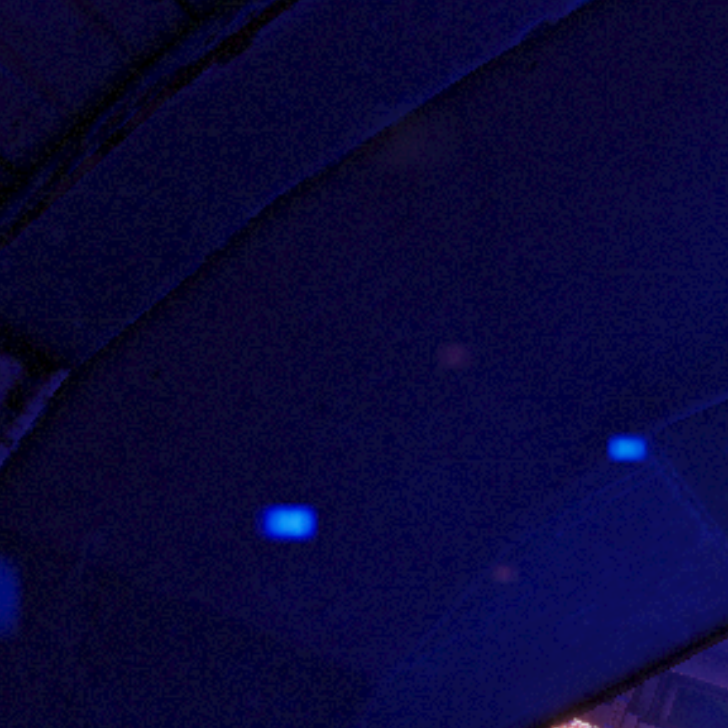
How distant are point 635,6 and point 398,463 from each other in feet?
6.71

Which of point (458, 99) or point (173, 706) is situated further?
point (173, 706)

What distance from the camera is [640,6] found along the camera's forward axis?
2.63m

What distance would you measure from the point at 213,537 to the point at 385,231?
1.45 meters

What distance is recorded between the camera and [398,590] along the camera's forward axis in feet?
13.4

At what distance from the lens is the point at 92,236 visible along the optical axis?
8.09 feet

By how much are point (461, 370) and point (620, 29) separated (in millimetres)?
1465

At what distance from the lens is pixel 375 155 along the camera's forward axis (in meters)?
2.92

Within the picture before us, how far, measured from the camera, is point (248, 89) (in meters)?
2.26

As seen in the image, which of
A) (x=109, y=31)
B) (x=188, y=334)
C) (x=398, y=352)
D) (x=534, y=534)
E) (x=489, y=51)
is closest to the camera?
(x=489, y=51)

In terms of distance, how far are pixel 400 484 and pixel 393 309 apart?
3.02 ft

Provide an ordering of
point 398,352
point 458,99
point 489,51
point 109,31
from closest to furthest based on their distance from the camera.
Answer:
point 489,51 → point 109,31 → point 458,99 → point 398,352

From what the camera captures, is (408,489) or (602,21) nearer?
(602,21)

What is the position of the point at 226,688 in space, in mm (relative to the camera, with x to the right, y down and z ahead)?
(-620, 1517, 3696)

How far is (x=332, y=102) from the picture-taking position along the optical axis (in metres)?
2.27

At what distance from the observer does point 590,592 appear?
22.8ft

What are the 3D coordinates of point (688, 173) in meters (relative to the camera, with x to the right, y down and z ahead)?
(1.25, -0.71, 3.06)

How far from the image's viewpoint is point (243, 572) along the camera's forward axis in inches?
142

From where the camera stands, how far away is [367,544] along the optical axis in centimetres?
386

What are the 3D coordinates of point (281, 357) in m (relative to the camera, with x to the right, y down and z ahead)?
(-0.29, 0.00, 3.24)

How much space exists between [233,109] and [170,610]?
2.15 meters

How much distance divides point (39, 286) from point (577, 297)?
209 cm

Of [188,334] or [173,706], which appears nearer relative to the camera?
[188,334]
